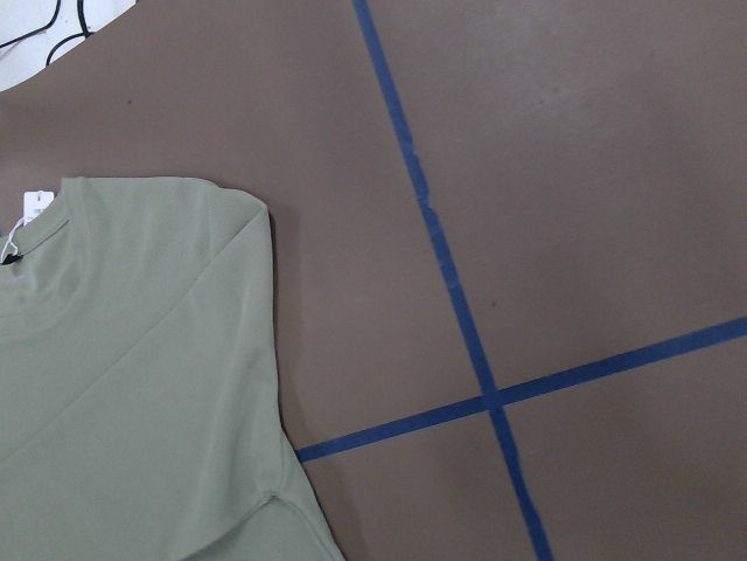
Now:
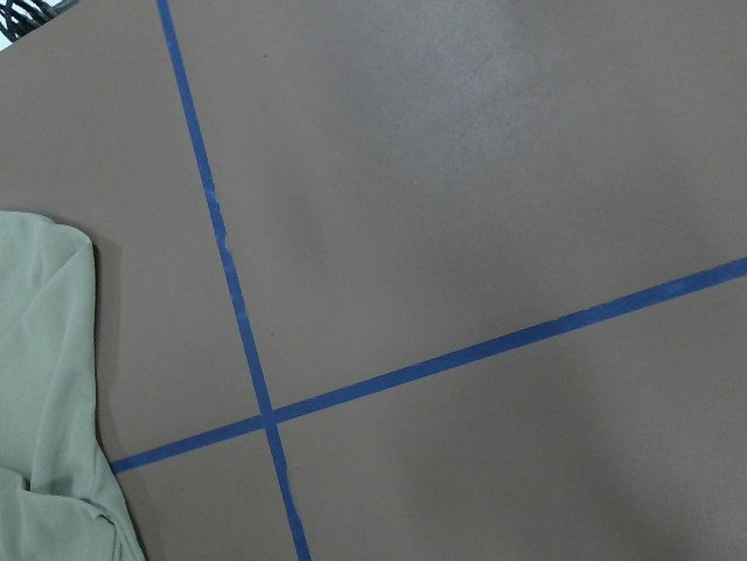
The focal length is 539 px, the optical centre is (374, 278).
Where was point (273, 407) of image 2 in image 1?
[498, 387]
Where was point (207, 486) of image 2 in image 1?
[418, 476]
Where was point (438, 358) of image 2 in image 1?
[715, 327]
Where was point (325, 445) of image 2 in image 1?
[567, 430]
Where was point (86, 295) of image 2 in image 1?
[265, 265]
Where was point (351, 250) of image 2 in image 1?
[592, 204]
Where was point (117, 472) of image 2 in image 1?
[304, 461]
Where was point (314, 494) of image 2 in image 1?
[556, 487]
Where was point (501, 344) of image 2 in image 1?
out of view
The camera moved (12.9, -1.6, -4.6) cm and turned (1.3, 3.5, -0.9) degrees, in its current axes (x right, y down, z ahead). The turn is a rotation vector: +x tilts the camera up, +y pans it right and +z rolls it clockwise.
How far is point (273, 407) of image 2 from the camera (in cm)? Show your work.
Match in image 1: (498, 387)
Lens distortion: small
Without the rotation = (498, 387) rotated by (-1.3, -3.5, 0.9) degrees = (462, 400)
Parallax in x = 462 − 273 = 189 px
Pixels from centre = 462 − 374 = 88 px
Depth = (focal length × move right − pixels from centre × move ahead) / parallax = (539 × 12.9 − 88 × (-4.6)) / 189 = (6953.1 − (-404.8)) / 189 = 7357.9 / 189 = 38.9 cm
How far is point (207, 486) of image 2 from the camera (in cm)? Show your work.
Match in image 1: (418, 476)
Lens distortion: small
Without the rotation = (418, 476) rotated by (-1.3, -3.5, 0.9) degrees = (382, 490)
Parallax in x = 382 − 207 = 175 px
Pixels from centre = 382 − 374 = 8 px
Depth = (focal length × move right − pixels from centre × move ahead) / parallax = (539 × 12.9 − 8 × (-4.6)) / 175 = (6953.1 − (-36.8)) / 175 = 6989.9 / 175 = 39.9 cm
